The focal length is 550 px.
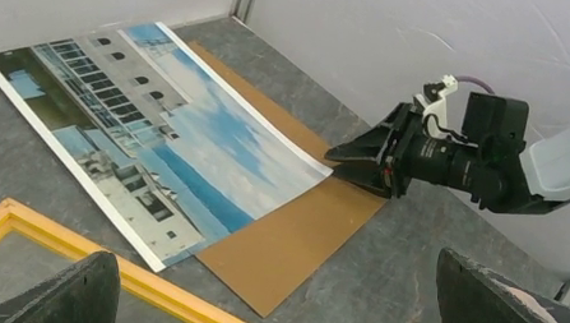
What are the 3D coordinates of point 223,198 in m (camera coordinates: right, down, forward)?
(-0.075, 0.046, 0.678)

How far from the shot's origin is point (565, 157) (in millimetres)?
533

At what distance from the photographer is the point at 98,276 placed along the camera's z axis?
0.130 m

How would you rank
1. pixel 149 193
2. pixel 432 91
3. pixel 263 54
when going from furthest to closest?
1. pixel 263 54
2. pixel 432 91
3. pixel 149 193

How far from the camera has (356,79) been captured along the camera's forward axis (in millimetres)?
935

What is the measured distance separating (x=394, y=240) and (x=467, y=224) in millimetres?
145

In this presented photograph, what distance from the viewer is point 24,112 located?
0.671 m

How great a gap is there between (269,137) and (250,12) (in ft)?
1.156

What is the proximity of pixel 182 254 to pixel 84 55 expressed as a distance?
360 millimetres

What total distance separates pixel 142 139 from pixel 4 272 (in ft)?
0.800

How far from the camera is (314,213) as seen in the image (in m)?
0.709

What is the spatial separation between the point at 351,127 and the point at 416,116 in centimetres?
19.6

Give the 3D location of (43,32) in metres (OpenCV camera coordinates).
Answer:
(-0.334, -0.177, 0.770)

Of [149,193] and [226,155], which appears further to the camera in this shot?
[226,155]

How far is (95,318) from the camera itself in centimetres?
12.7

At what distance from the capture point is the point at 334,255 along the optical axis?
2.206 feet

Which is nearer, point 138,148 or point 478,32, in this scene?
point 138,148

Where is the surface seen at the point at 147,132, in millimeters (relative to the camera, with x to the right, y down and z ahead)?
(-179, -37, 717)

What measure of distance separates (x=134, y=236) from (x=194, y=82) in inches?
12.08

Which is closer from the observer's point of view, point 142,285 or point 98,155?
point 142,285

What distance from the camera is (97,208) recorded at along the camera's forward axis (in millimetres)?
607

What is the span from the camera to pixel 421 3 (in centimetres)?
82.0

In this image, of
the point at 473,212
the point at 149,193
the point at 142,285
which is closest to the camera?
the point at 142,285
